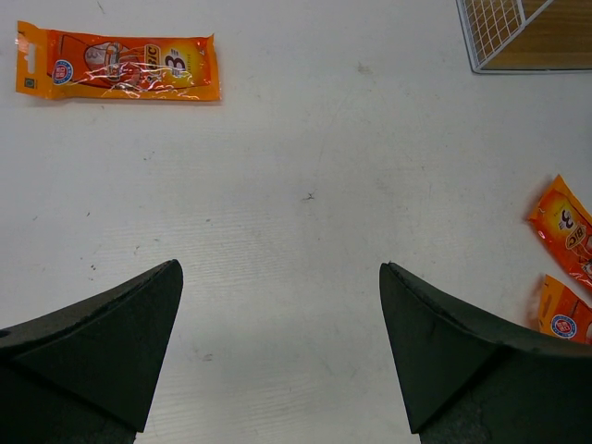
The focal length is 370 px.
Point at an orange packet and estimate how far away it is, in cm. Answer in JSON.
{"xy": [70, 64], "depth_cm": 34.4}
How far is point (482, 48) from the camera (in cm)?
43.6
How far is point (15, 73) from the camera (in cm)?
35.6
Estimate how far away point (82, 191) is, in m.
0.35
